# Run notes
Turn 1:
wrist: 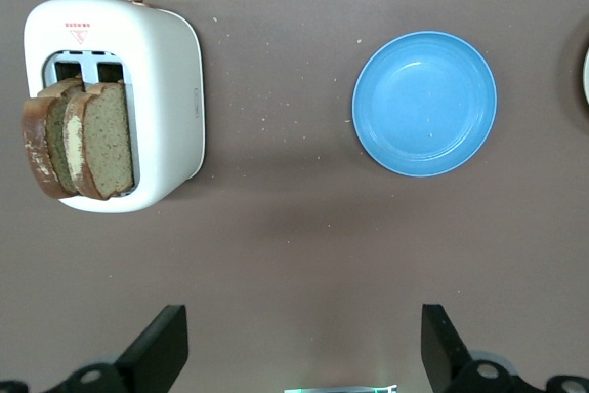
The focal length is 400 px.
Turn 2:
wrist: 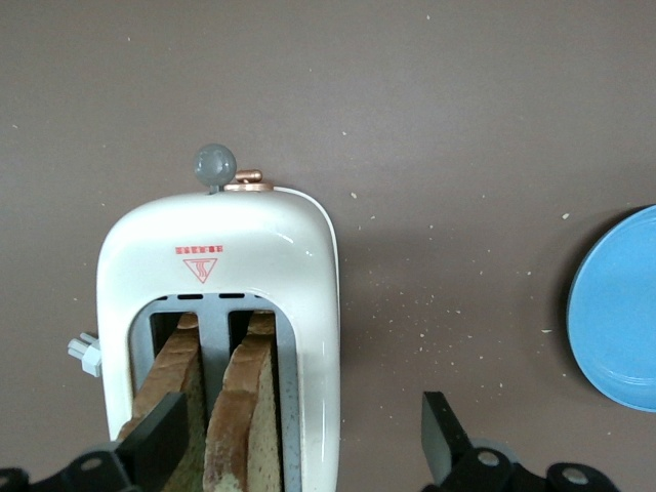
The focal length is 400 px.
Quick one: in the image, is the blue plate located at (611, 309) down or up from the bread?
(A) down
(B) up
(B) up
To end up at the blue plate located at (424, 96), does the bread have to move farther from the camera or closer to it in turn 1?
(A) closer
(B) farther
(B) farther
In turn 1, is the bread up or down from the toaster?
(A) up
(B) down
(B) down
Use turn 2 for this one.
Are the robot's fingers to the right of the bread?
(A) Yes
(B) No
(A) Yes
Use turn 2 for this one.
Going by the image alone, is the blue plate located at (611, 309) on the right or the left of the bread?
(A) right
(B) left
(A) right
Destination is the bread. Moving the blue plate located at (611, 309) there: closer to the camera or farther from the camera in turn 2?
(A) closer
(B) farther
(A) closer
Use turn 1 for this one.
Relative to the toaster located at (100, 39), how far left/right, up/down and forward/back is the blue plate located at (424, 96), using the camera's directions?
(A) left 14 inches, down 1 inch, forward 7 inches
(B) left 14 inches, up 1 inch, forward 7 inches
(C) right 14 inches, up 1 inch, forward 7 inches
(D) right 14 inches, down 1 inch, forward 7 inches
(D) right 14 inches, down 1 inch, forward 7 inches
